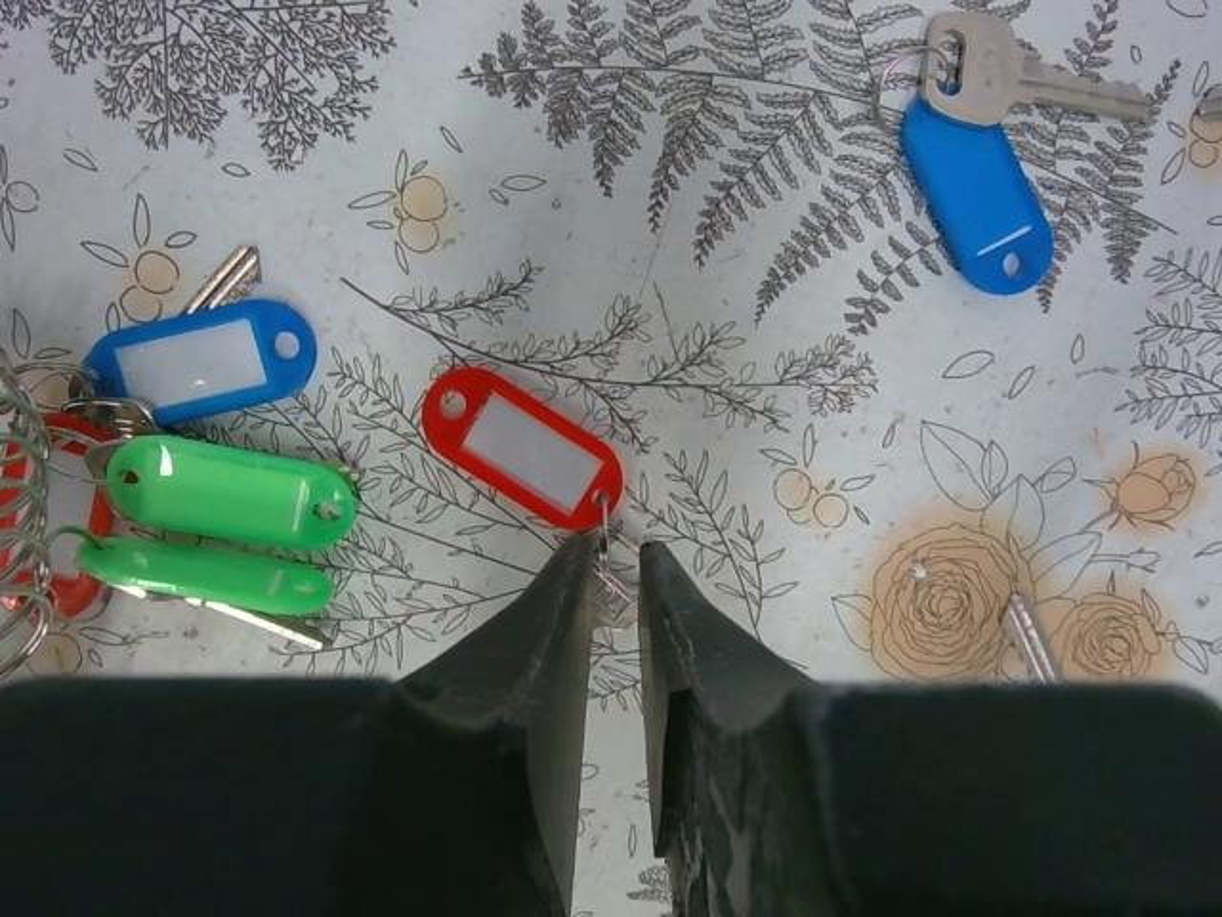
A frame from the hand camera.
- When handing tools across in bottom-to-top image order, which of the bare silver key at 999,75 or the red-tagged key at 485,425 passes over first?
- The red-tagged key
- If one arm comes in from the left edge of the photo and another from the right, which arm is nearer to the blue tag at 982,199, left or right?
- Right
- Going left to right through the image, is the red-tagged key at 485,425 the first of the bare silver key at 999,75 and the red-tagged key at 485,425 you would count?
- Yes
